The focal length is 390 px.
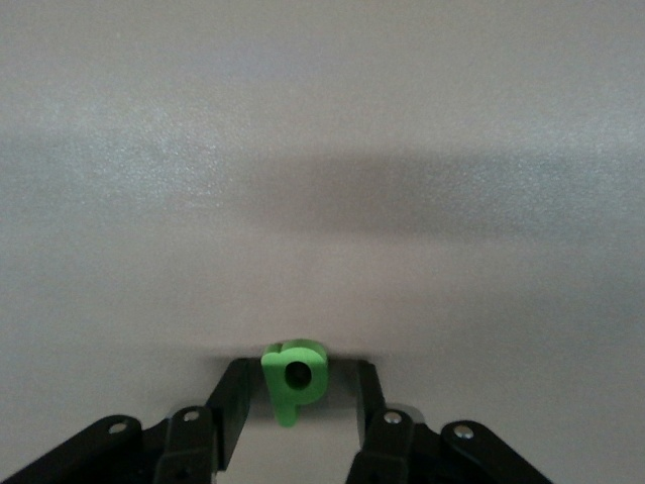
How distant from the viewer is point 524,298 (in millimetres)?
149

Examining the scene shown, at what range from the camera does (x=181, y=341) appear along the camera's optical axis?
0.153 meters

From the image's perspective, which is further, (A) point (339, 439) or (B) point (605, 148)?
(A) point (339, 439)

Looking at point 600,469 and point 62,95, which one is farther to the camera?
point 600,469

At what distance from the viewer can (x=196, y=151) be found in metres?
0.141

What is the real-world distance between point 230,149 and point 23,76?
7.5cm

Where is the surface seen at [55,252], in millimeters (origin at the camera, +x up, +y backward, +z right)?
(-4, -147, -101)

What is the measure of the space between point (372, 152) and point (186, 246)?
77mm

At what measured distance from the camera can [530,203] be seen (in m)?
0.143

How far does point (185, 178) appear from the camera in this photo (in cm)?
14.2

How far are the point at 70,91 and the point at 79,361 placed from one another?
10.2 cm

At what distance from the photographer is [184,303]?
0.150 m

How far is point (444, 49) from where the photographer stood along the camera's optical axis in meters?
0.134

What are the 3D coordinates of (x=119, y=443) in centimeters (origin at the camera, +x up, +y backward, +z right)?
(-5.5, -10.5, -5.5)

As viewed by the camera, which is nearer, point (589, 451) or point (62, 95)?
point (62, 95)

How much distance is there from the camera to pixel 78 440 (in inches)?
4.27

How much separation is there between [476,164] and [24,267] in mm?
173
